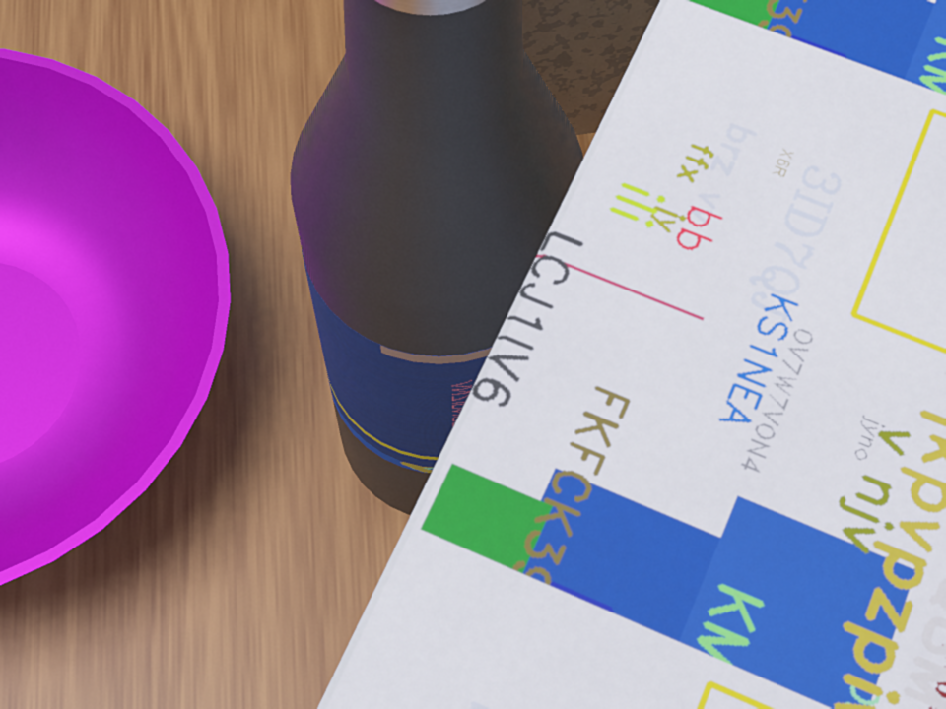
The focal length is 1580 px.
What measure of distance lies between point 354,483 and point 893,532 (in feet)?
0.996

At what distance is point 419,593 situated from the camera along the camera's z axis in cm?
14.2

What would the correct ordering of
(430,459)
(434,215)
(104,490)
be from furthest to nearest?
(104,490), (430,459), (434,215)

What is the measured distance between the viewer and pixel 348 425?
401mm

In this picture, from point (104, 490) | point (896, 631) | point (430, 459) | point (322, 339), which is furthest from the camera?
point (104, 490)

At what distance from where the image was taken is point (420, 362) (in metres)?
0.333

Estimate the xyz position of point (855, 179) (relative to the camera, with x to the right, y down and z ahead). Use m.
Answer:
(0.039, -0.018, 0.159)

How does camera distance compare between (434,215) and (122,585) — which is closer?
(434,215)

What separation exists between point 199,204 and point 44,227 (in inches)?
2.51

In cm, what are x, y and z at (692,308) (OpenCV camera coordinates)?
(2.1, -0.4, 15.3)

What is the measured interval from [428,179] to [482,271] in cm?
2.6

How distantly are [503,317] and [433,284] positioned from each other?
2.2 centimetres

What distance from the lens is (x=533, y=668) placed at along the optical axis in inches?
5.47

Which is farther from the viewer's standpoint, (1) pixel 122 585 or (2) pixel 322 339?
(1) pixel 122 585

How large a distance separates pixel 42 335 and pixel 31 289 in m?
0.016

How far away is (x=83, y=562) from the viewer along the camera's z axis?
429 mm

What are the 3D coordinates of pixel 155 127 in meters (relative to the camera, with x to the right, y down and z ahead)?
(-0.087, -0.062, 0.433)

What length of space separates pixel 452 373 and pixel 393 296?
0.036 metres

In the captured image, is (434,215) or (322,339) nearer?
(434,215)

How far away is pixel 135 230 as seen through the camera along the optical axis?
1.481 feet

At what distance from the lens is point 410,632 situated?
140 mm

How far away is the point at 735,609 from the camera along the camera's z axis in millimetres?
141

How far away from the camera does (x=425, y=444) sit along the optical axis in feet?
1.243
